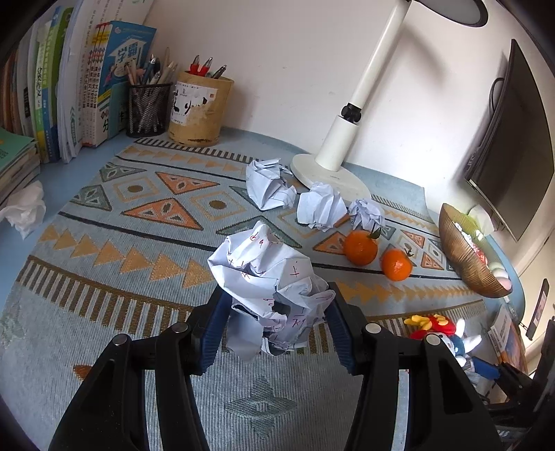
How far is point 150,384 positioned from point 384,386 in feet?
0.409

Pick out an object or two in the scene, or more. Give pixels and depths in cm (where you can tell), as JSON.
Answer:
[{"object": "patterned mat", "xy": [104, 243], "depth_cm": 13.7}, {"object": "tissue", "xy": [24, 208]}, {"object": "white lamp", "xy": [333, 167], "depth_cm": 37.0}]

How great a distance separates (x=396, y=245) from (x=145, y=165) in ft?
1.234

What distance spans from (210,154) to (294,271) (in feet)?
0.895

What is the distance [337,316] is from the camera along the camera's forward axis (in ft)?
0.279

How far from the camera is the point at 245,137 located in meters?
0.387

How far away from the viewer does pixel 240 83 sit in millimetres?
323

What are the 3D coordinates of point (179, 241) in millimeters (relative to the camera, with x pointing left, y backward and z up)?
(82, -169, -9)

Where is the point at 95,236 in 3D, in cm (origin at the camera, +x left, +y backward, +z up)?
(15.6, -13.7, -0.4)

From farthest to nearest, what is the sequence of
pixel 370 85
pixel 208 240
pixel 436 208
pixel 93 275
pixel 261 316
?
pixel 436 208 → pixel 370 85 → pixel 208 240 → pixel 93 275 → pixel 261 316

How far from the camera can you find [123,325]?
0.336 ft

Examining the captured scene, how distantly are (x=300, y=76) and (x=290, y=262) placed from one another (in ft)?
1.236

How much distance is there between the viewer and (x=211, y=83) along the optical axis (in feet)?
0.802

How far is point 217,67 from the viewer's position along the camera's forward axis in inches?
11.61

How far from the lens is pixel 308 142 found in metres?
0.411

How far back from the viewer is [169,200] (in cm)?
20.3

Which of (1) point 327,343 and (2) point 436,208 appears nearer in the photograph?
(1) point 327,343
